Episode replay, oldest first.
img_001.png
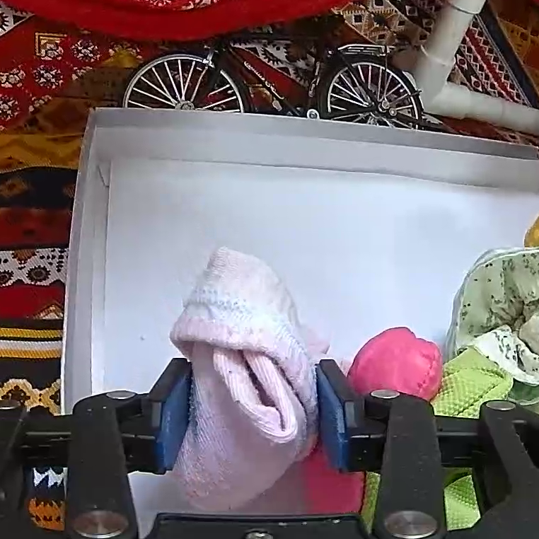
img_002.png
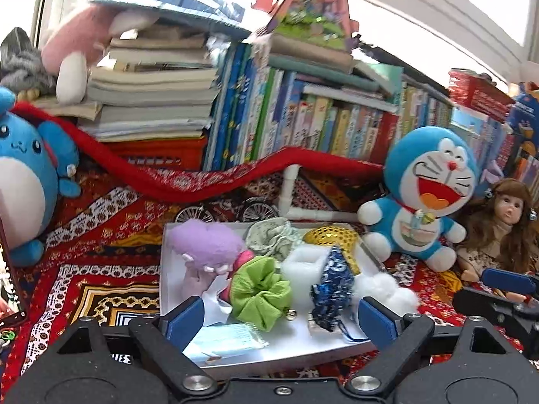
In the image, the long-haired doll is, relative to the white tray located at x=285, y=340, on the right.
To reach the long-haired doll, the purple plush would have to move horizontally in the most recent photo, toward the right.
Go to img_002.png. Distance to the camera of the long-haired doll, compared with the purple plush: farther.
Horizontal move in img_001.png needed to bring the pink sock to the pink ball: right.
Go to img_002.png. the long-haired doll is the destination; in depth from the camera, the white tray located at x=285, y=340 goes farther
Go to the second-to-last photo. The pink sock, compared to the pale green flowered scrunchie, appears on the left side in the image.
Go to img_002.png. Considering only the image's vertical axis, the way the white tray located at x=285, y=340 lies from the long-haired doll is down.
